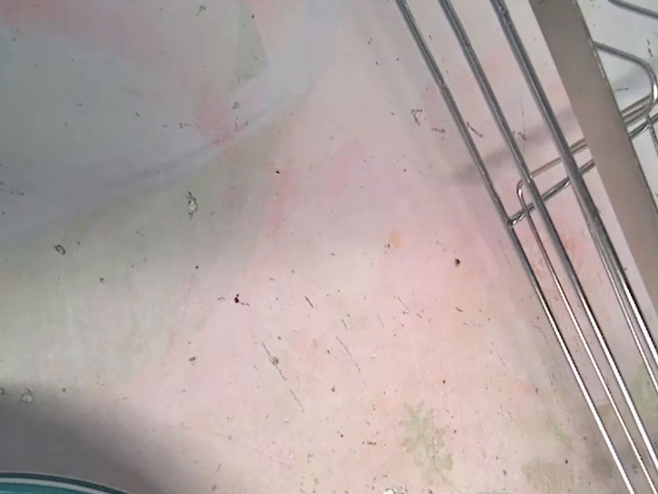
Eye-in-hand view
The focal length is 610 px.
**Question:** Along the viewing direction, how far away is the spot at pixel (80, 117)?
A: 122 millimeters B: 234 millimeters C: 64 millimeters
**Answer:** B

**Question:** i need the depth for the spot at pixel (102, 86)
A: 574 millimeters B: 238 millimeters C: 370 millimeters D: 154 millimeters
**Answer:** B

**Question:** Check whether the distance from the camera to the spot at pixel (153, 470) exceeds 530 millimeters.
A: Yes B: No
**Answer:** B

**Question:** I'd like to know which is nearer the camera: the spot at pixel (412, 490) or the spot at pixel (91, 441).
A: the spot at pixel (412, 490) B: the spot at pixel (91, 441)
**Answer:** B

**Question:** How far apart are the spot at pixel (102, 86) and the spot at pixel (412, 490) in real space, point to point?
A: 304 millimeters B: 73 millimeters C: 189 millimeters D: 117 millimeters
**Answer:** C

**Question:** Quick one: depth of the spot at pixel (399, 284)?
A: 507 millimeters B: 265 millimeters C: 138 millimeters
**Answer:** B

